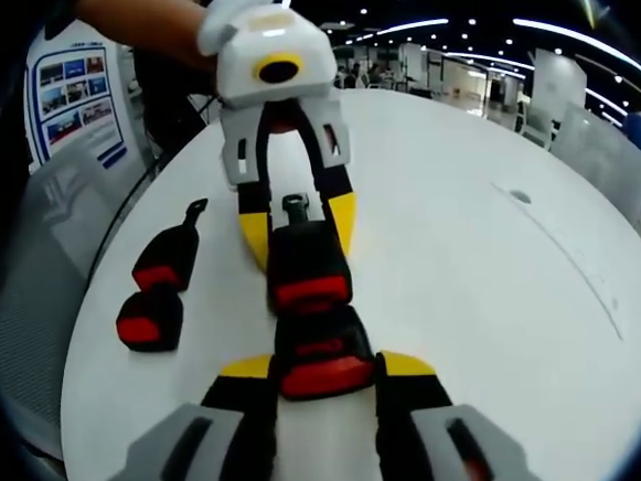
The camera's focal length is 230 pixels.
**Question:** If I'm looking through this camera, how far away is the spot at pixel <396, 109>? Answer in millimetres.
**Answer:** Maybe 697 millimetres.

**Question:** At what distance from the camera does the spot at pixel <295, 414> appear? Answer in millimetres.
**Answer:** Its depth is about 100 millimetres.

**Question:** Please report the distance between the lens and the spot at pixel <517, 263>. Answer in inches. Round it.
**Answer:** It's 6 inches away.

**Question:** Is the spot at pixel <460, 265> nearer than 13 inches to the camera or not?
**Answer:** yes

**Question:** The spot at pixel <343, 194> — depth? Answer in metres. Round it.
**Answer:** Roughly 0.17 metres.

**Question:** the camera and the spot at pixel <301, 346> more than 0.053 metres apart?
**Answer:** yes

